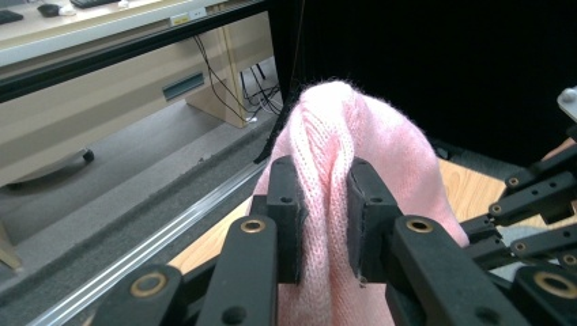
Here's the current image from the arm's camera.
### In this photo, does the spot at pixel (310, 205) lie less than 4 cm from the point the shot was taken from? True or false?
false

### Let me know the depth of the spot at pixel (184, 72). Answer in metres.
I'd say 1.327 m.

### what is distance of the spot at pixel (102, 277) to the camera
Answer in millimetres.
It's about 1034 mm away.

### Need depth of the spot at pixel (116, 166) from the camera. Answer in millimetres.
I'd estimate 1507 mm.

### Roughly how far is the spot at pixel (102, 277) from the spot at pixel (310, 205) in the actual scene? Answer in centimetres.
roughly 122.0 cm

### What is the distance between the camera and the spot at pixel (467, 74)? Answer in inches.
Approximately 43.4 in.

